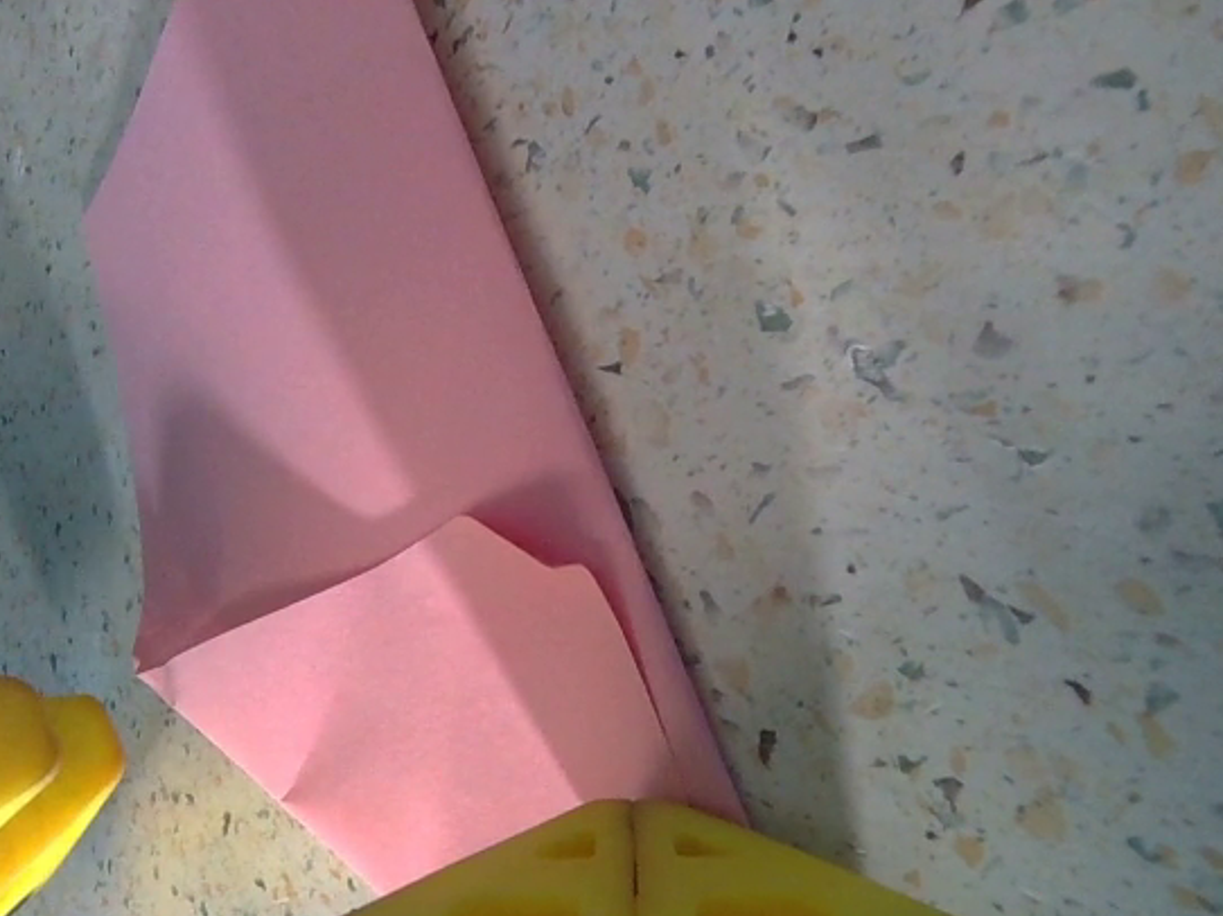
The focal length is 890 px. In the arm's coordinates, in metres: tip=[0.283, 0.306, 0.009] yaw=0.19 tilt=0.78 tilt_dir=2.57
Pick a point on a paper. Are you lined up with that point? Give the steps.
Paper: at (344, 386)
Where the gripper would land if lowered vertically: (653, 842)
Gap right in the picture ≈ -0.051 m
Gap up in the picture ≈ 0.056 m
Picture right, in the arm's axes = (cos(yaw), sin(yaw)) = (cos(0.19), sin(0.19)) = (0.982, 0.189)
Picture up, in the arm's axes = (-sin(yaw), cos(yaw)) = (-0.189, 0.982)
Move = gap right * picture right + gap up * picture up = -0.051 * (0.982, 0.189) + 0.056 * (-0.189, 0.982) = (-0.061, 0.045) m
New position = tip + move = (0.283, 0.306) + (-0.061, 0.045) = (0.222, 0.351) m
Distance to move = sqrt((-0.061)^2 + 0.045^2) = 0.076 m
Lined up (within 0.02 m)? 0.076 >= 0.02, so no
